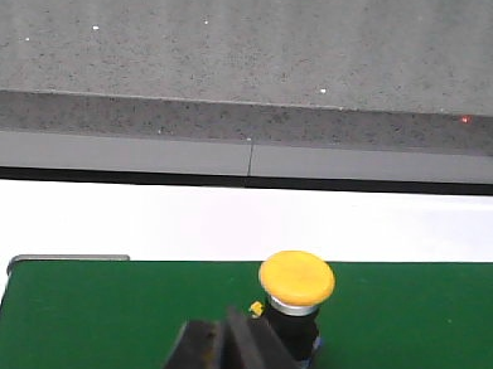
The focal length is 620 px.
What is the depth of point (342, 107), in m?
0.563
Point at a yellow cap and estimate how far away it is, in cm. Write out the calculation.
Position in the image: (298, 277)
Endpoints: (260, 278), (334, 278)
Span in the image = 334 − 260 = 74 px
Actual span ≈ 3.8 cm
Distance from the camera = focal length × actual span / span in the image = 620 × 3.8 / 74 = 31.8 cm
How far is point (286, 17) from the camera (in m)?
0.735
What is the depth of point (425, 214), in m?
0.606
